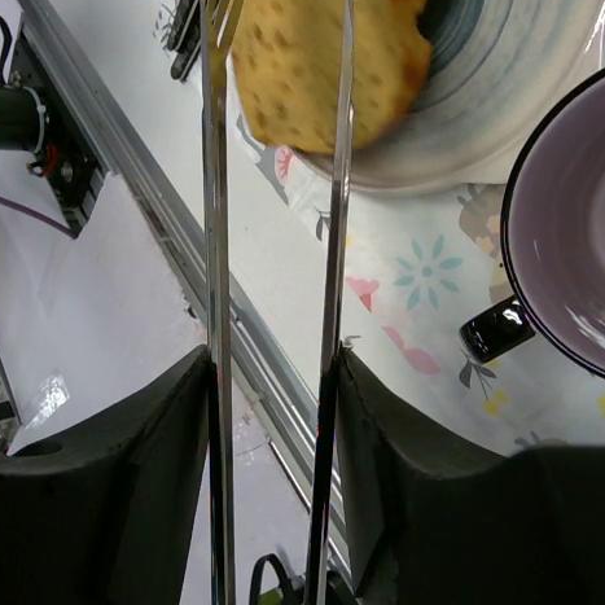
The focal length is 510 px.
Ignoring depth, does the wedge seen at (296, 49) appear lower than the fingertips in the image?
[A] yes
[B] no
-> B
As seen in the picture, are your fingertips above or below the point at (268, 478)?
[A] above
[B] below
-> A
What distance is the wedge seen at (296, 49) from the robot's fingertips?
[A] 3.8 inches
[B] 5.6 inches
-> B
